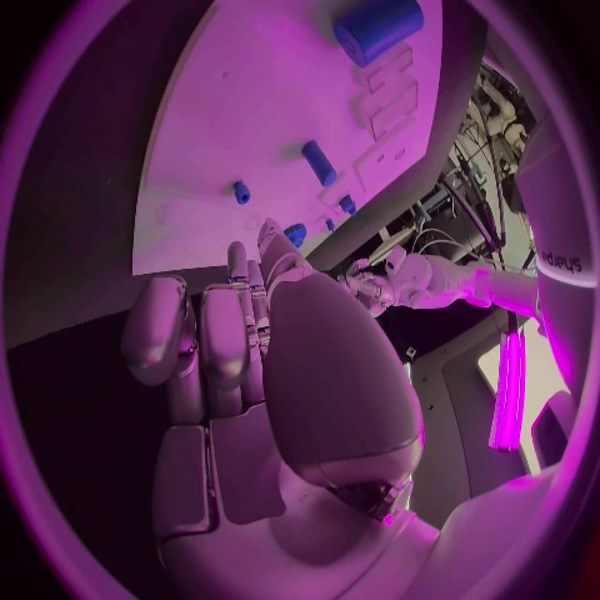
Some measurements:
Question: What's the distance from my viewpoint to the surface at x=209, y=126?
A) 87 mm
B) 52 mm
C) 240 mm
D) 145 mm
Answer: A) 87 mm

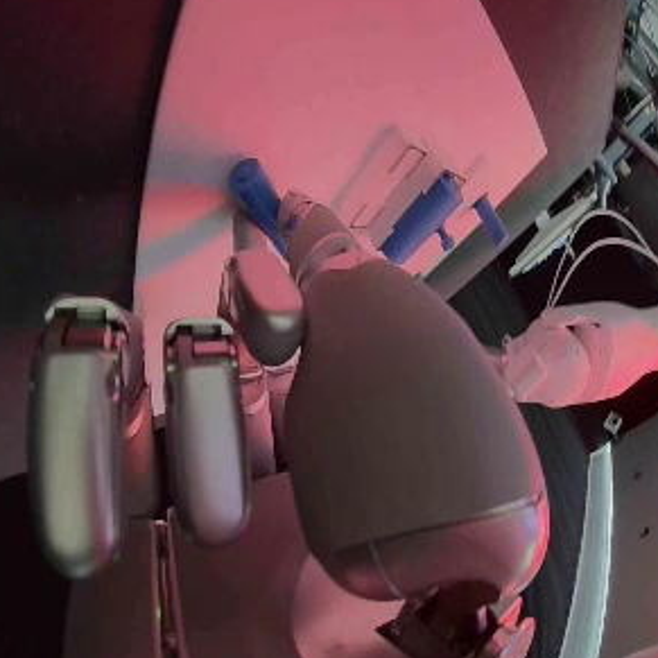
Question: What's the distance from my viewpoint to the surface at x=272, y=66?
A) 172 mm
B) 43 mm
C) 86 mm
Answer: C) 86 mm

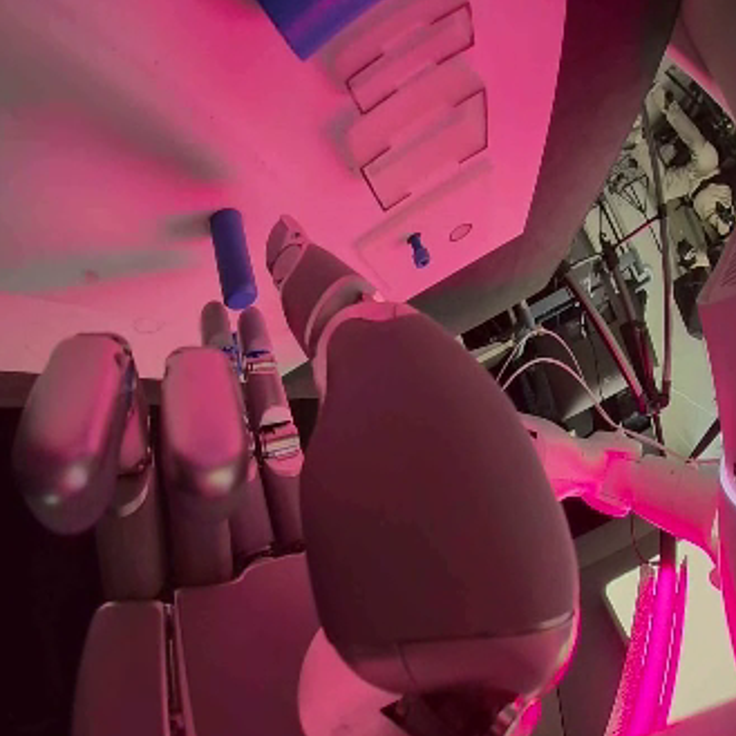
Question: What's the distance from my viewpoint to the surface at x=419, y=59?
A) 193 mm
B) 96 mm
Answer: B) 96 mm

